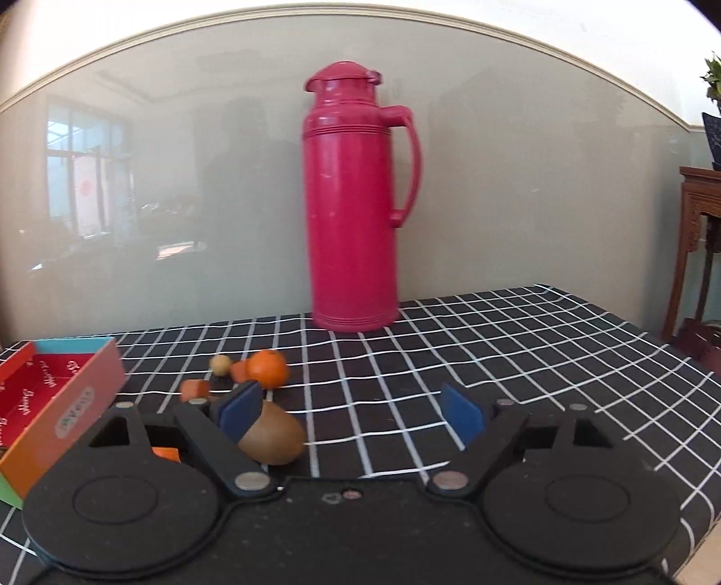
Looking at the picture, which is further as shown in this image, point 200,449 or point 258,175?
point 258,175

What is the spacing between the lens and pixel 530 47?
487 mm

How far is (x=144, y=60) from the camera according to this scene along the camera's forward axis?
15.41 inches

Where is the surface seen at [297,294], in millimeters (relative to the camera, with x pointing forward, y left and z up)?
(575, 97, 19)

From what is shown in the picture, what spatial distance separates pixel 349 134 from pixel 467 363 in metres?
0.323

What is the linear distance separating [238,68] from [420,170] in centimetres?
36.1

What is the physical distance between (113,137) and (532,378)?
74.1 centimetres

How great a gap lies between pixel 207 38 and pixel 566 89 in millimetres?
754

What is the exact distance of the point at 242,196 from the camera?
1.681ft

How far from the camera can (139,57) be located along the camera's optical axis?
1.271 ft

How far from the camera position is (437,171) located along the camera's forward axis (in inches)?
21.63

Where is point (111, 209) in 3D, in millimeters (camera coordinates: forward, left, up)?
(470, 434, 173)

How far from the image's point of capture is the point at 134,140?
442mm

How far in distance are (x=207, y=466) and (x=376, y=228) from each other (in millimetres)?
413

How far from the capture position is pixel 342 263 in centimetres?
45.5

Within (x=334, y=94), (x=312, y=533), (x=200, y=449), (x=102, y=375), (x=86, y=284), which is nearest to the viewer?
(x=312, y=533)

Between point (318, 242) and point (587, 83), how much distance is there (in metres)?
0.775

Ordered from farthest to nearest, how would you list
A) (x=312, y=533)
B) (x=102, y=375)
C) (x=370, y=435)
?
(x=102, y=375), (x=370, y=435), (x=312, y=533)

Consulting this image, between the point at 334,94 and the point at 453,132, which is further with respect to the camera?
the point at 453,132

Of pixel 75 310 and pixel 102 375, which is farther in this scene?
pixel 75 310

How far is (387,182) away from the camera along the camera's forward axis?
437 mm

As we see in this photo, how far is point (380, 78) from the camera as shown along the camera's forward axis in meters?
0.392

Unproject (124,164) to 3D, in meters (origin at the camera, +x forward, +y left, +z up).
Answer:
(0.451, 0.404, 0.249)
